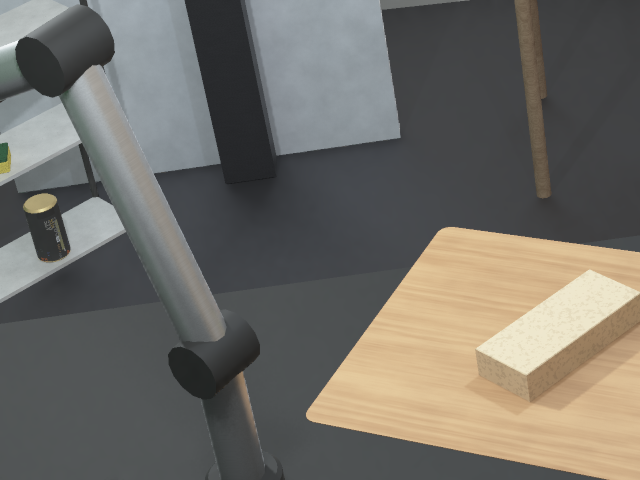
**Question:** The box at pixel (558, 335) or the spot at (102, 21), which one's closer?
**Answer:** The spot at (102, 21).

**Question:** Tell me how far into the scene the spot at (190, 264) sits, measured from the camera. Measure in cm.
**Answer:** 154 cm.

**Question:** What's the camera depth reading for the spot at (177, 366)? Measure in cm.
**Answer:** 157 cm.

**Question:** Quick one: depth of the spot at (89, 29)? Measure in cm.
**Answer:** 147 cm.

